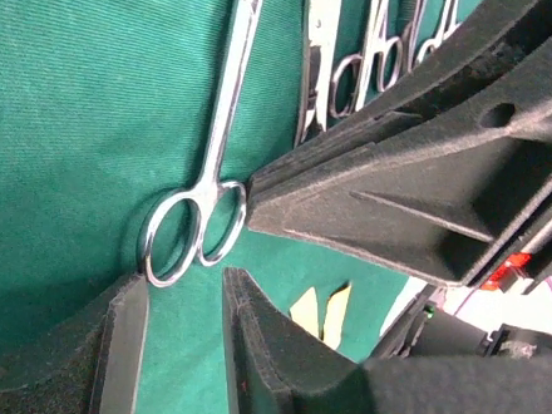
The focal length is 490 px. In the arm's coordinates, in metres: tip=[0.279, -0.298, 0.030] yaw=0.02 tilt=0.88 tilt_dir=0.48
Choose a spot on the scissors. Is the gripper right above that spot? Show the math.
Scissors: at (207, 192)
Spot straight below the gripper: (168, 270)
Gap right in the picture ≈ 0.017 m
Gap up in the picture ≈ 0.021 m
Picture right, in the arm's axes = (cos(yaw), sin(yaw)) = (cos(0.02), sin(0.02)) = (1.000, 0.020)
Picture up, in the arm's axes = (-sin(yaw), cos(yaw)) = (-0.020, 1.000)
Move = gap right × picture right + gap up × picture up = 0.017 × (1.000, 0.020) + 0.021 × (-0.020, 1.000) = (0.017, 0.021) m
Goal = tip + move = (0.279, -0.298) + (0.017, 0.021) = (0.296, -0.277) m
Distance to move = √(0.017² + 0.021²) = 0.027 m
Lined up (within 0.02 m)? 0.027 ≥ 0.02, so no
